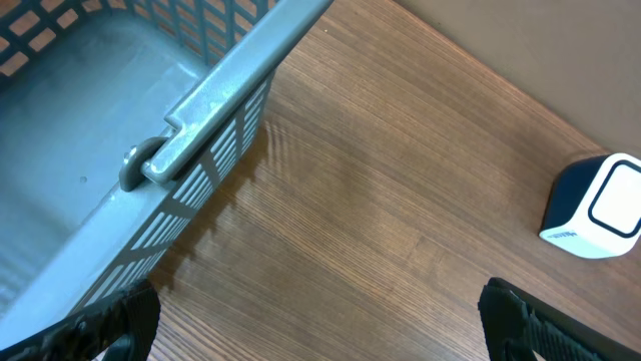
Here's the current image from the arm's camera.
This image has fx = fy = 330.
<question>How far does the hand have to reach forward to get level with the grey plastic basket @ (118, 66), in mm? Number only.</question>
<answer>311</answer>
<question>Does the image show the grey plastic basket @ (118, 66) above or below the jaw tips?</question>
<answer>above</answer>
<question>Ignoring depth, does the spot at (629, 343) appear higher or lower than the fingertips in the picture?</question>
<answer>lower</answer>
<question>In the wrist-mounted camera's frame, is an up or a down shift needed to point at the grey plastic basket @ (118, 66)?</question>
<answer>up</answer>
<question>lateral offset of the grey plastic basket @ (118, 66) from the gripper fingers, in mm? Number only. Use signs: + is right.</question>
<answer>-228</answer>
